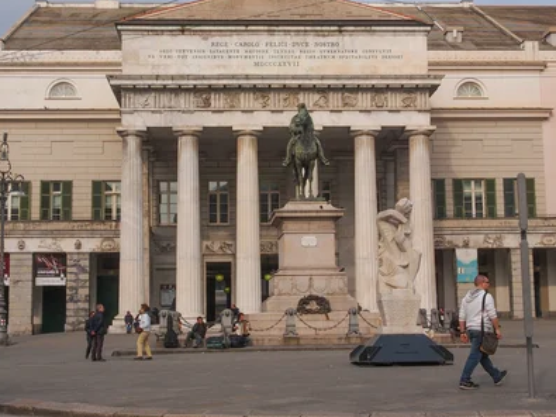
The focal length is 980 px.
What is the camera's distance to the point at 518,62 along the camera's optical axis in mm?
61049

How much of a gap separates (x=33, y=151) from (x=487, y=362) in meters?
47.3

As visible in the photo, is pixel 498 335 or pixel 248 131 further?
pixel 248 131

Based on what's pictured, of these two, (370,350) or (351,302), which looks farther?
(351,302)

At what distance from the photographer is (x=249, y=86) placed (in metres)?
49.1

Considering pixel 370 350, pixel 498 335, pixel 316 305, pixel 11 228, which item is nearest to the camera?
pixel 498 335

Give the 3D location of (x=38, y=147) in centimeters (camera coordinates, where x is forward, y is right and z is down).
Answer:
(5868, -1437, -368)

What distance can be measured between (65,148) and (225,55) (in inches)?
560

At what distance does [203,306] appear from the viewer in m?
54.4

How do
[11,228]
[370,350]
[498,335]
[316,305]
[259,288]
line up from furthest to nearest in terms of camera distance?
[11,228]
[259,288]
[316,305]
[370,350]
[498,335]

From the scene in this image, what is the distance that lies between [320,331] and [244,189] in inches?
723

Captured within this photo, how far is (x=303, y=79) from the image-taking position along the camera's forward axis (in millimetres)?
49038

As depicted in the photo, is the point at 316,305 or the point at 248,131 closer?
the point at 316,305

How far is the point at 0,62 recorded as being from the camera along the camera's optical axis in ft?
194

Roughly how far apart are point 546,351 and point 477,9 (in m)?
47.2

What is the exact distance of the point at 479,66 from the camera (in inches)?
2380

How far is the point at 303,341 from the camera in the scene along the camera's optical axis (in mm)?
30710

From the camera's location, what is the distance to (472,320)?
14850mm

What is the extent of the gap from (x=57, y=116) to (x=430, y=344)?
138 ft

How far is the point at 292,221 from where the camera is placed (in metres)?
31.5

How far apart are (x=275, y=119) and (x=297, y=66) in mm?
2996

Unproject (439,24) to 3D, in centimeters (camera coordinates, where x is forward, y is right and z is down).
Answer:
(6623, 1098, -1246)

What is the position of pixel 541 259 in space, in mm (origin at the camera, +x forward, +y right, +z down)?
(60802, 16319, 3183)
